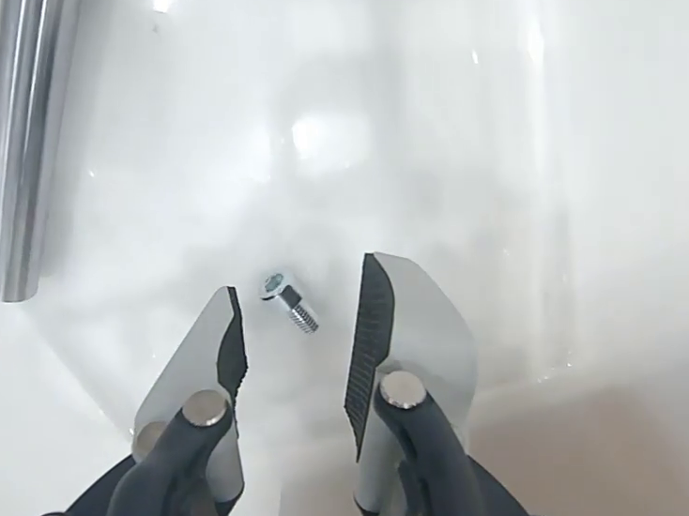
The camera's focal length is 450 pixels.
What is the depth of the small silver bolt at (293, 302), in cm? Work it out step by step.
Real size ≈ 2.2 cm
Edge pixels: (265, 279), (317, 322)
Size in pixels = √((317 - 265)² + (322 - 279)²) = 67 px
Distance = focal length · real size / size in pixels = 450 · 2.2 / 67 = 14.8 cm
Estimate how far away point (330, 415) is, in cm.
16.9
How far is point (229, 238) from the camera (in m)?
0.139
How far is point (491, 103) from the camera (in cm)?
11.6
